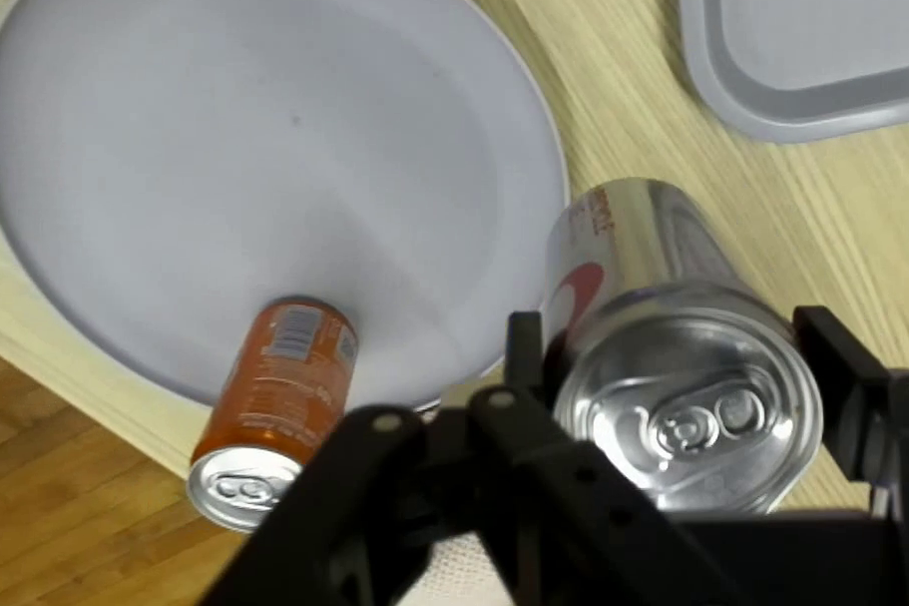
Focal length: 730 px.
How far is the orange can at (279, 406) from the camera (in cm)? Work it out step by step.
Physical size ≈ 11.3 cm
Edges: (225, 527), (327, 304)
Apparent size = √((327 - 225)² + (527 - 304)²) = 245 px
Depth = focal length × physical size / apparent size = 730 × 11.3 / 245 = 33.7 cm
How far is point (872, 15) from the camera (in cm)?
32.0
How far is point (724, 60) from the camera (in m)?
0.321
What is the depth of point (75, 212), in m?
0.344
